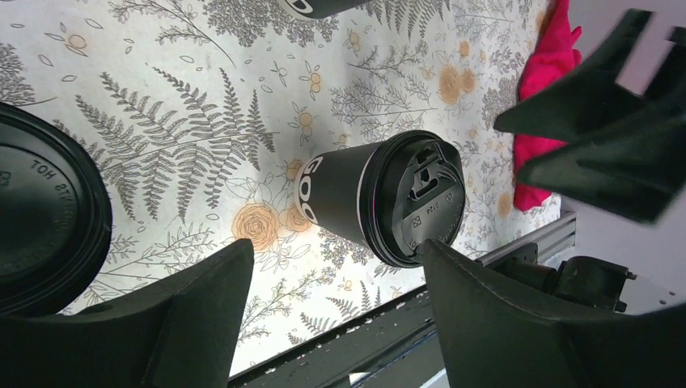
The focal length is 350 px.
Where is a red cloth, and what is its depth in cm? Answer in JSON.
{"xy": [556, 58], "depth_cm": 54.0}
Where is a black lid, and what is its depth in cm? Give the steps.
Location: (415, 191)
Endpoints: (412, 131), (412, 267)
Size in pixels = 267 − 131 = 136 px
Physical size ≈ 8.5 cm
Distance from the camera = focal length × physical size / size in pixels = 350 × 8.5 / 136 = 21.9 cm
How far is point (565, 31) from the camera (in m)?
0.55
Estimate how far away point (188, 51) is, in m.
0.23
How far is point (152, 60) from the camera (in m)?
0.22
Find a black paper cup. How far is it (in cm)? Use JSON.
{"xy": [379, 190], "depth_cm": 20.0}
